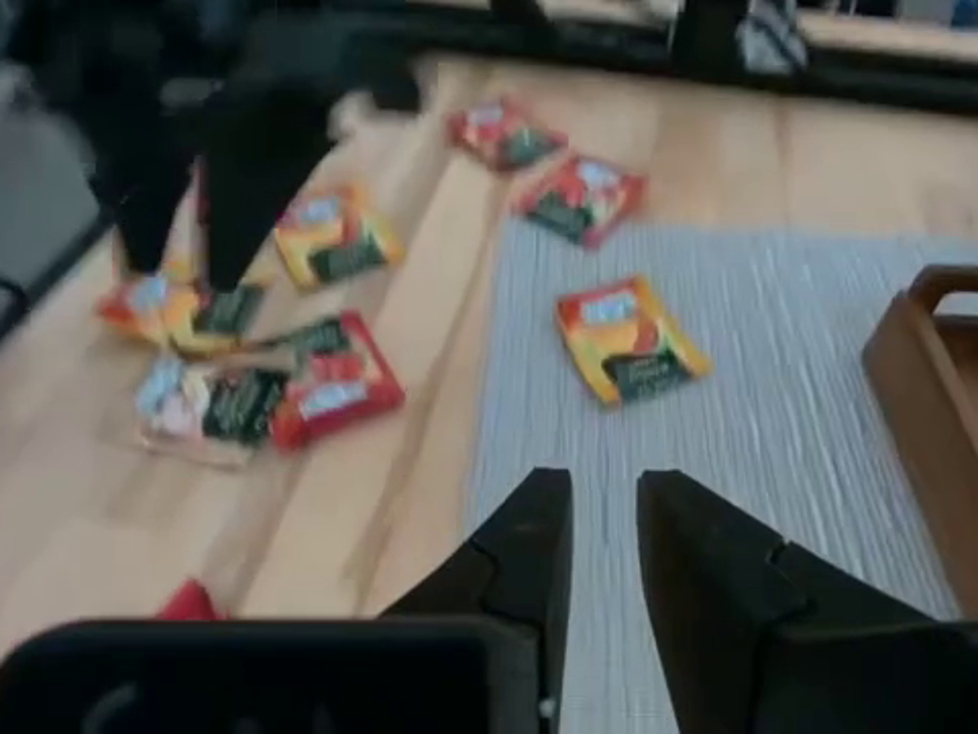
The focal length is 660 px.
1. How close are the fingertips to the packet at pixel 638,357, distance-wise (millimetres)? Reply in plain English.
Distance from the claw tips to the packet at pixel 638,357 is estimated at 242 mm.
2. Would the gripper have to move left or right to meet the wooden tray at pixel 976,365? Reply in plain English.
For alignment with the wooden tray at pixel 976,365, the direction of travel is right.
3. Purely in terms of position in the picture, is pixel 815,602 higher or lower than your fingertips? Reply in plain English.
Pixel 815,602 is lower in the picture.
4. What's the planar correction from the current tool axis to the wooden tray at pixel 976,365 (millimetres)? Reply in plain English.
To line the gripper up with the wooden tray at pixel 976,365 in its own frame, it should move 215 mm to the right and 62 mm down.
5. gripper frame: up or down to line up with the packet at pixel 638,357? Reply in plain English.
To aim directly at the packet at pixel 638,357, the end effector must shift, in its own frame, down.
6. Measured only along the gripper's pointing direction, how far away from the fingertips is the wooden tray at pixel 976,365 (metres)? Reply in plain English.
The gripper's remaining advance to be level with the wooden tray at pixel 976,365 is 0.223 m.
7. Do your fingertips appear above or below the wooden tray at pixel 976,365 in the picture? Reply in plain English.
The fingertips appear below the wooden tray at pixel 976,365 in the picture.
